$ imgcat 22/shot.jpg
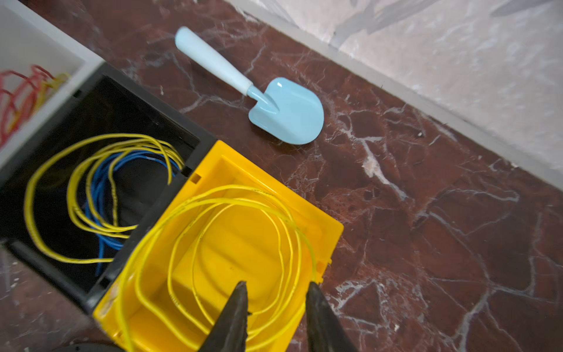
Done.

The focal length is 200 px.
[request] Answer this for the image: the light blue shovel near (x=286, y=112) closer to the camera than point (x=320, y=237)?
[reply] No.
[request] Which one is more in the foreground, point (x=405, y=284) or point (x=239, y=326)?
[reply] Point (x=239, y=326) sits closer.
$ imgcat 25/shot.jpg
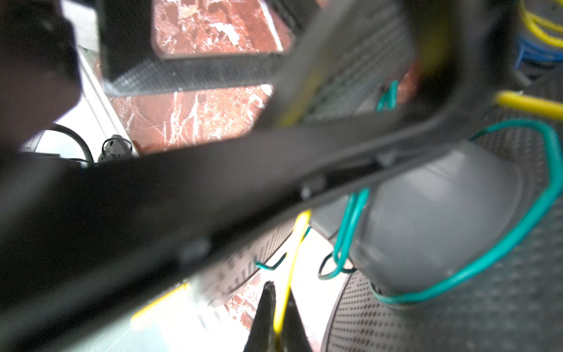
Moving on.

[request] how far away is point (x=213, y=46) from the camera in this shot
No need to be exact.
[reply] I'd estimate 28 centimeters.
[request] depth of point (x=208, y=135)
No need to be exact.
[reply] Point (x=208, y=135) sits about 28 centimeters away.
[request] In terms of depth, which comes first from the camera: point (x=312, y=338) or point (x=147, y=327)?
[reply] The closer one is point (x=312, y=338).
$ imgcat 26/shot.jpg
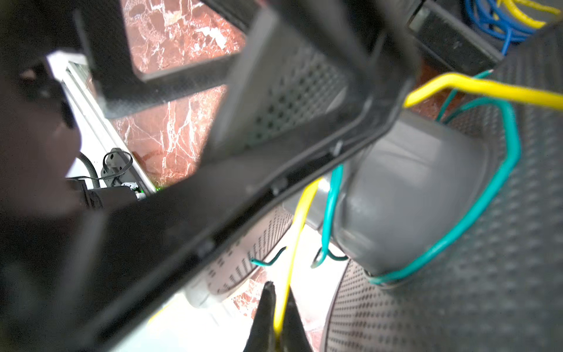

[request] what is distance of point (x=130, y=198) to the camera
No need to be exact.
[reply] Roughly 32 centimeters.
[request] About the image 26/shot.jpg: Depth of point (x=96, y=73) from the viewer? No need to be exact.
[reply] Looks like 7 centimeters.
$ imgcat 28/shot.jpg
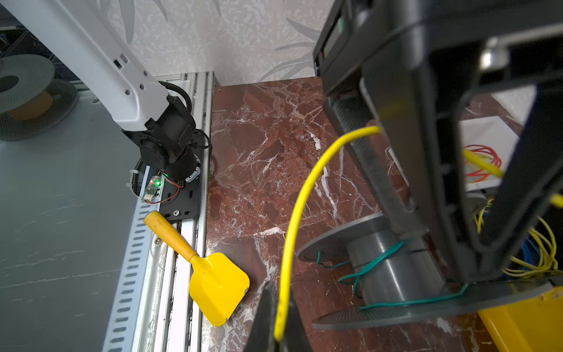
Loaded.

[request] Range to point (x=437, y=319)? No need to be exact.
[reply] Roughly 28 centimeters.
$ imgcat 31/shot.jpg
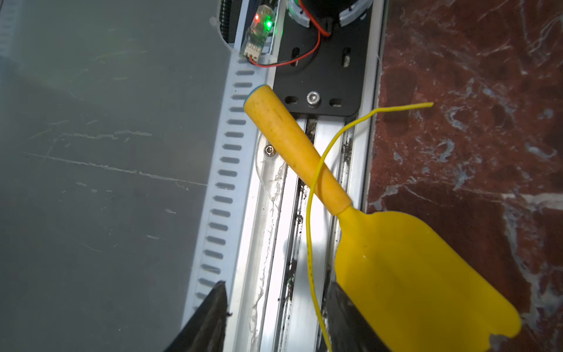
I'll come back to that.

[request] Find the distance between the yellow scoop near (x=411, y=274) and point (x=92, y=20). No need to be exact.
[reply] About 40 centimeters apart.
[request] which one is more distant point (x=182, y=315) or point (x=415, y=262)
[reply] Point (x=182, y=315) is deeper.
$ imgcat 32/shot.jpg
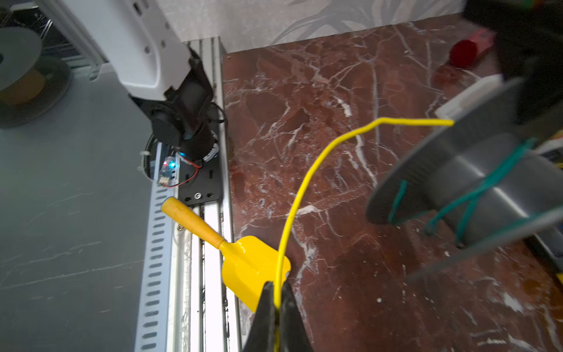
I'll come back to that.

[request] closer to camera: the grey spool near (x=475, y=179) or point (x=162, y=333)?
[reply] That would be the grey spool near (x=475, y=179).
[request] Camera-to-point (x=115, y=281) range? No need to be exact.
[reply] 28 centimeters from the camera.
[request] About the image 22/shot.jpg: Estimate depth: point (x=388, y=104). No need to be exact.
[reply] That's 26 centimeters.
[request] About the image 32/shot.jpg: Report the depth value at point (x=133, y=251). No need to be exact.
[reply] Its depth is about 29 centimeters.
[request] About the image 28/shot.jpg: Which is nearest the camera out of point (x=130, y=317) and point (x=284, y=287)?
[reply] I'd say point (x=284, y=287).
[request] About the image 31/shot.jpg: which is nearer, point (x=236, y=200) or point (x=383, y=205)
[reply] Point (x=383, y=205) is closest.
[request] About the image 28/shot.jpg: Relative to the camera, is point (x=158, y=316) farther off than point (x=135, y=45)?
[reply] No.
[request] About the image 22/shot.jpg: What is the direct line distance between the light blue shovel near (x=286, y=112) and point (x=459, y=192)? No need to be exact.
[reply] Estimated: 23 centimeters.
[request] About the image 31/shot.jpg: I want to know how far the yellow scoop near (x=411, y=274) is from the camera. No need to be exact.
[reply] I'd say 13 centimeters.
